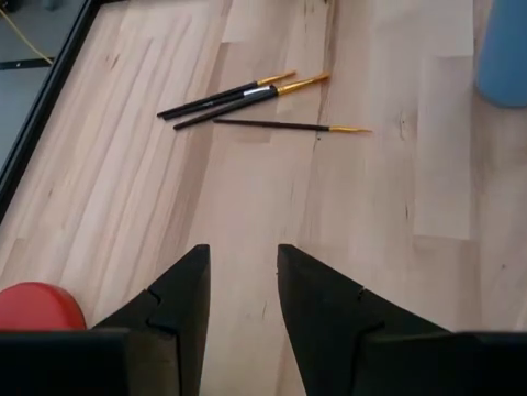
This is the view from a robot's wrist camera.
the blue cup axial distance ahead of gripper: 194 millimeters
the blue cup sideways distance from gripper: right 227 millimeters
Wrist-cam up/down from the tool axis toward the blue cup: up
